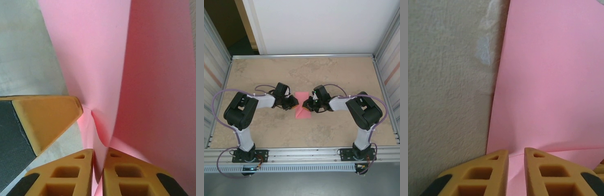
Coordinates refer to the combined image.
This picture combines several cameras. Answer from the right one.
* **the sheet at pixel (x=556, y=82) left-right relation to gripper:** right
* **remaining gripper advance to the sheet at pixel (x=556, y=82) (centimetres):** 3.1
